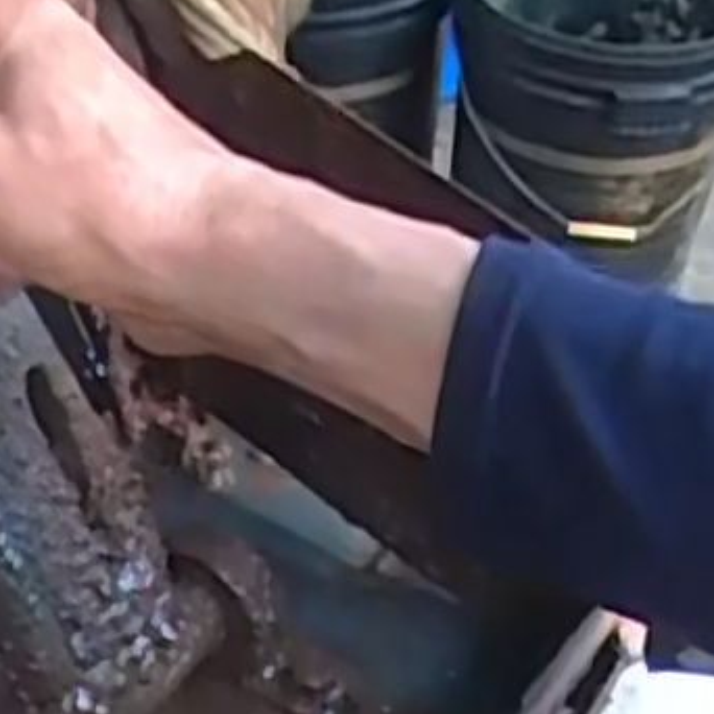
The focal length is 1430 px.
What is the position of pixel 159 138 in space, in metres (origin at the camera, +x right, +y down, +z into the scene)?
(-0.048, -0.053, 0.349)

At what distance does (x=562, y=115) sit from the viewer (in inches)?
65.72

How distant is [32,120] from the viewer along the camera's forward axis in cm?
34.4

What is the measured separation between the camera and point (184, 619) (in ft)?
1.88

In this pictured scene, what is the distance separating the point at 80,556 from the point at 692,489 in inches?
10.51

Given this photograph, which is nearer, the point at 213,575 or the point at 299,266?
the point at 299,266

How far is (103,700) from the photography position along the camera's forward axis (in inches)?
21.20

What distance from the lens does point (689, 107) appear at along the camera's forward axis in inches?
65.65

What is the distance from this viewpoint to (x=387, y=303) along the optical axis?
0.34 metres

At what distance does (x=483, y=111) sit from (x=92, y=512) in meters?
1.35

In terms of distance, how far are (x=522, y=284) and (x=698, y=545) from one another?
0.234ft

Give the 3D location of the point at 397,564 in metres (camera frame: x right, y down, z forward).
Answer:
(0.019, 0.096, 0.662)

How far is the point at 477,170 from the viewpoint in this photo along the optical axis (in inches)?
76.81

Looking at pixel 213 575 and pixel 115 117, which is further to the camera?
pixel 213 575

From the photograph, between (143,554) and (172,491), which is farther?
(172,491)

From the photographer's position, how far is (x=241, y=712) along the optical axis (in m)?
0.60

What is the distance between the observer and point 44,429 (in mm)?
507

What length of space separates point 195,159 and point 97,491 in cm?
21.4

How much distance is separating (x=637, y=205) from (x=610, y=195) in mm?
46

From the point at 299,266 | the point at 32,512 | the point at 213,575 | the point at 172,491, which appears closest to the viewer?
the point at 299,266

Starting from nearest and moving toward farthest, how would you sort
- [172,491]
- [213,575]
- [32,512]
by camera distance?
[32,512]
[213,575]
[172,491]

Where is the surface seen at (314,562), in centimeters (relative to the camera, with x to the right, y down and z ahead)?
(-2.0, 9.8, 67.8)

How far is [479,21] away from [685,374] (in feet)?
4.92
